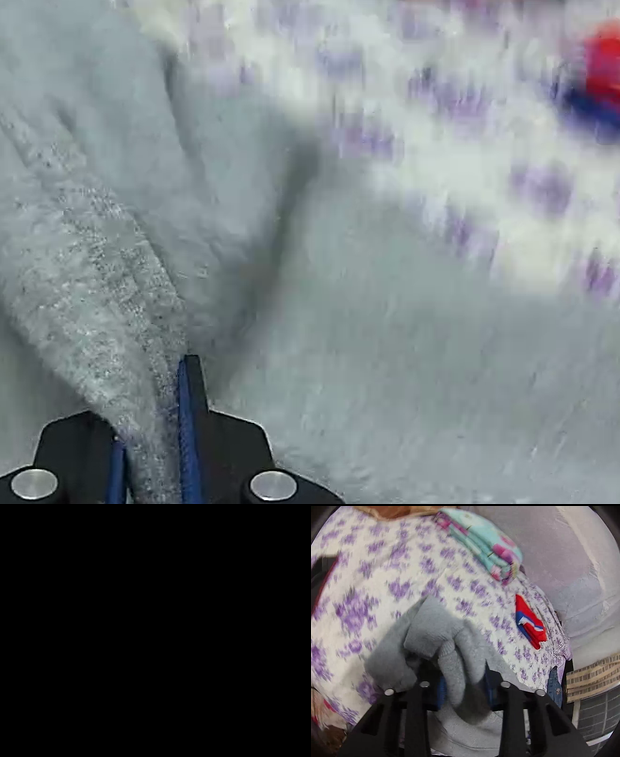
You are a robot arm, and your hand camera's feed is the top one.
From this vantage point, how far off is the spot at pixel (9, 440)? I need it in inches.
5.8 inches
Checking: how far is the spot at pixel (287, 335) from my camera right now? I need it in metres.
0.209 metres
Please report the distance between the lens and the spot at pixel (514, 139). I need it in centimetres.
34.1 centimetres
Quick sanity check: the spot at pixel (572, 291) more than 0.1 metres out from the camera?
yes
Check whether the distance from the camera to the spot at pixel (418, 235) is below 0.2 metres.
no
